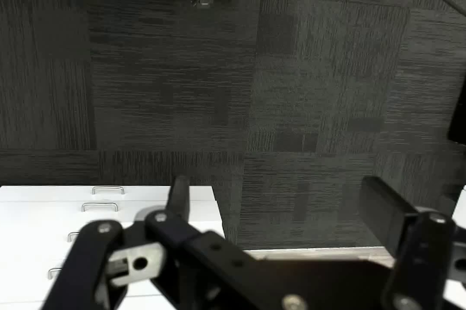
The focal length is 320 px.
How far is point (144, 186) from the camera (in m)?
1.32
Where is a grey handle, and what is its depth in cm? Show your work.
Pixel: (96, 188)
Edge pixels: (92, 190), (124, 190)
Span in pixels = 124 − 92 = 32 px
Physical span ≈ 12.4 cm
Distance = focal length × physical span ÷ span in pixels = 320 × 12.4 ÷ 32 = 124.0 cm
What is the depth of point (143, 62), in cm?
118.1
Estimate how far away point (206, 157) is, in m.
1.36
